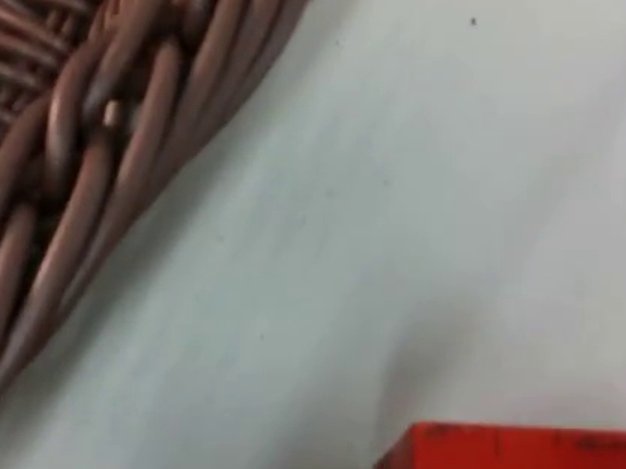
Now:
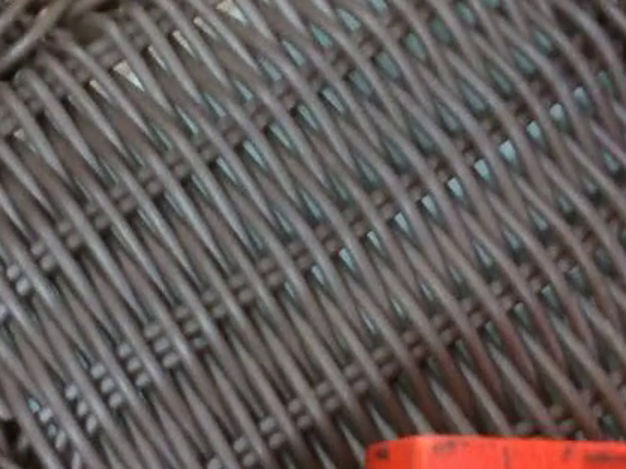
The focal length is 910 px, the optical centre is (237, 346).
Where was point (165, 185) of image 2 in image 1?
out of view
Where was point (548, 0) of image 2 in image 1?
out of view
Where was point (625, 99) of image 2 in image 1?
out of view
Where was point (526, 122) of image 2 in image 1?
out of view
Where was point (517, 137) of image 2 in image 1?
out of view
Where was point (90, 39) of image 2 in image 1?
out of view
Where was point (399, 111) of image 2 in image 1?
out of view
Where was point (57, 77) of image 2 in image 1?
out of view
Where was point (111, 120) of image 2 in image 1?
out of view
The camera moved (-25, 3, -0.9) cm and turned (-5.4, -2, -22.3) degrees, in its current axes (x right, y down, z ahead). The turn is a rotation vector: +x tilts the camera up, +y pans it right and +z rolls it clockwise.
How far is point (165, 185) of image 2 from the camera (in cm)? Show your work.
In image 1: out of view, so can't triangulate
Depth: about 15.4 cm
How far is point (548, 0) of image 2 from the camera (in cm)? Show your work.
In image 1: out of view, so can't triangulate
Depth: about 15.9 cm
